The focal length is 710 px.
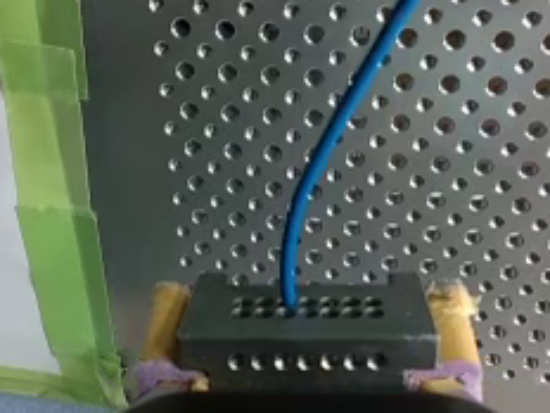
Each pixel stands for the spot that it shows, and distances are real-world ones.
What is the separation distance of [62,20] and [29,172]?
0.088m

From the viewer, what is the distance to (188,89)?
33.2cm

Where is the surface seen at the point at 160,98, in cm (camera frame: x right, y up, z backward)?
(-5.4, 5.1, -33.7)

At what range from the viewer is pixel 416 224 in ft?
1.156

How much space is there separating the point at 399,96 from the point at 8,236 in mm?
228

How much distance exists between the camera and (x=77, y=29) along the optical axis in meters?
0.325

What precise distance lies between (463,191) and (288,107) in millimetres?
93

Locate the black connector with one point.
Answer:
(304, 340)

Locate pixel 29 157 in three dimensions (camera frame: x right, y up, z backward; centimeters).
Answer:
(-12.4, 2.5, -36.8)

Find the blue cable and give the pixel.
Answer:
(354,103)

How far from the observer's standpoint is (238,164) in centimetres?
35.0

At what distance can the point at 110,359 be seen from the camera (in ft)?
1.428

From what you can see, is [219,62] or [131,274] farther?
[131,274]

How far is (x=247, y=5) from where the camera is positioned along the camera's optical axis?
310 millimetres

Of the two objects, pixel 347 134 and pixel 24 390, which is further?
pixel 24 390

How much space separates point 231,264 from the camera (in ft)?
1.263

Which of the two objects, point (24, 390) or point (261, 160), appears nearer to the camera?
point (261, 160)

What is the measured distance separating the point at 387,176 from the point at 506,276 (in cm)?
8.5

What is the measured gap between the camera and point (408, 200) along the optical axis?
346 millimetres
